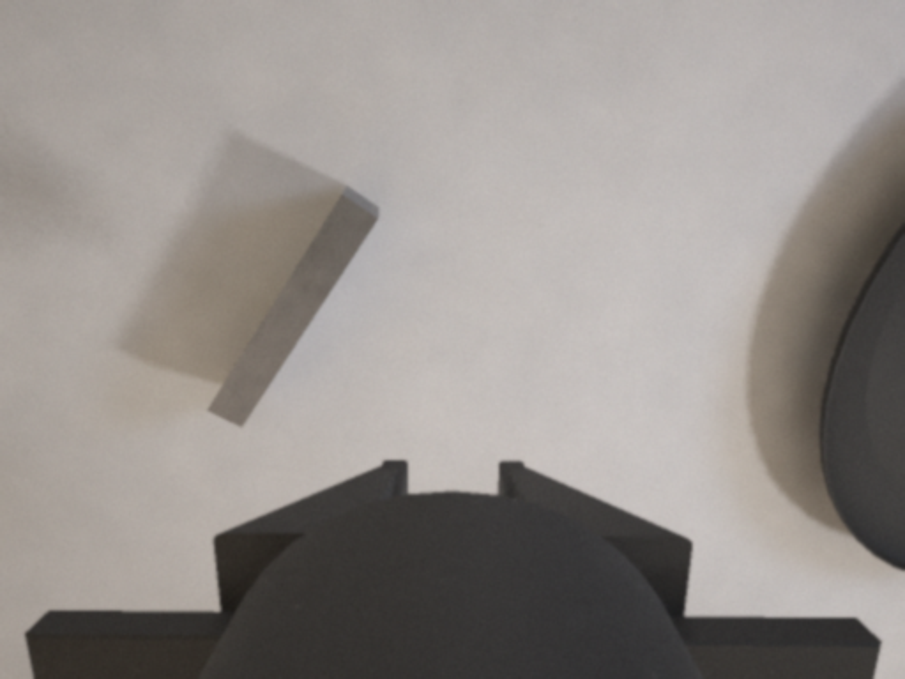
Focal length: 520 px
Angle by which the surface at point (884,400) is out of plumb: 90°
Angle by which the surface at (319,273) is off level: 0°
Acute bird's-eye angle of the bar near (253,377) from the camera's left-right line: 54°
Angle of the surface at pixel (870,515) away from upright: 68°
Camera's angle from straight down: 23°
